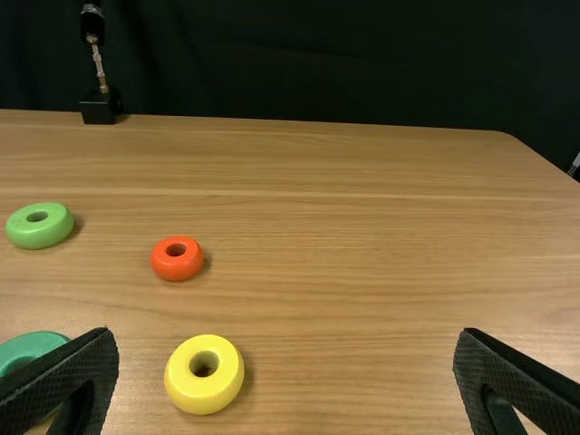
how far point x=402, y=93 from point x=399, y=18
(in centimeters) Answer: About 13.4 cm
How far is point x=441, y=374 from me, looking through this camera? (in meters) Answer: About 0.245 m
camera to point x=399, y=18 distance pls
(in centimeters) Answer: About 61.4 cm
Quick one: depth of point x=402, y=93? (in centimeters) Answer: About 68.7 cm
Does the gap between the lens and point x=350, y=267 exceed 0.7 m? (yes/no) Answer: No
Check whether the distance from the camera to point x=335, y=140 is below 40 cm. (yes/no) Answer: No
